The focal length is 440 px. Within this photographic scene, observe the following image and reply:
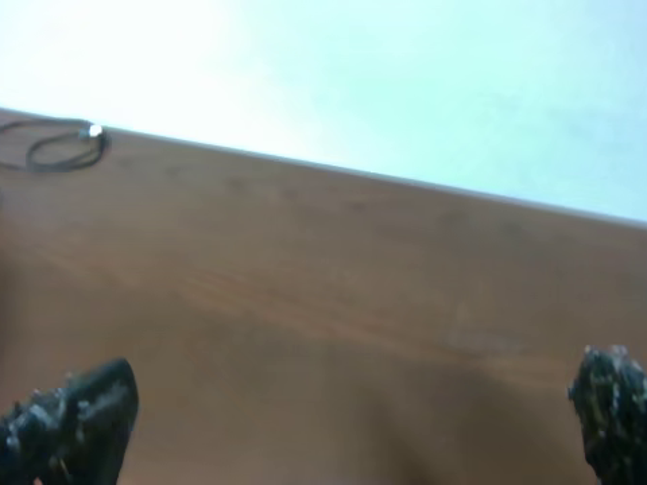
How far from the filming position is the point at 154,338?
0.451 meters

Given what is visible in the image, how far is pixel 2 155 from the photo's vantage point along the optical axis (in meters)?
0.735

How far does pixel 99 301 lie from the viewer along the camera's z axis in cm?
49.0

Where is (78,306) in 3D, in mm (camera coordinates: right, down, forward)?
(-264, 69, 484)

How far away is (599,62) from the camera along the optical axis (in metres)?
0.535

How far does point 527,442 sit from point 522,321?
14.5 centimetres

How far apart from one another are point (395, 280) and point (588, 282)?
244mm

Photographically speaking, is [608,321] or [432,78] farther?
[432,78]

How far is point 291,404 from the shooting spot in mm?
397

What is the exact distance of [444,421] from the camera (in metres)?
0.385

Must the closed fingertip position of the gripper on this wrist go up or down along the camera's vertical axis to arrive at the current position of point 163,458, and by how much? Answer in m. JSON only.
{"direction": "down", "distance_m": 0.141}

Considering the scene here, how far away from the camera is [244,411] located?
392 mm

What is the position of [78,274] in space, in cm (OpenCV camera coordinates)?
(-28.5, 3.7, 52.3)

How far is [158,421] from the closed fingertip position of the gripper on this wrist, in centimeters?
34.5

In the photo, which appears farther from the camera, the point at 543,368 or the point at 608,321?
the point at 608,321

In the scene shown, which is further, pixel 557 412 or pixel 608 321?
pixel 608 321

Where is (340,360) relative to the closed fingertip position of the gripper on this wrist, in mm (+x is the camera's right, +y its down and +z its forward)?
(13, 83, 341)

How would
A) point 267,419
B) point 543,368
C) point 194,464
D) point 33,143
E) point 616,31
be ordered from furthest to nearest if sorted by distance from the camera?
1. point 33,143
2. point 616,31
3. point 543,368
4. point 267,419
5. point 194,464

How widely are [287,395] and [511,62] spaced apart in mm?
501

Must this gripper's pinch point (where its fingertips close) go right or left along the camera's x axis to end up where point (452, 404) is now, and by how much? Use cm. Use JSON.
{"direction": "right", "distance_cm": 11.5}

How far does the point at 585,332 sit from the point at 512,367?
0.108m

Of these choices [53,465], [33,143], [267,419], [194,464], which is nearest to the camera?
[53,465]

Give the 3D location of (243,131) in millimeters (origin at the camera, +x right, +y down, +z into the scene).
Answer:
(-135, -189, 749)

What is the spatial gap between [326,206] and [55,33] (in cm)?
55.3

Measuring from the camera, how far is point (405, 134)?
0.667m

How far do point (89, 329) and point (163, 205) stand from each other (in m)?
0.227

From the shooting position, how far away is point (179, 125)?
78.0cm
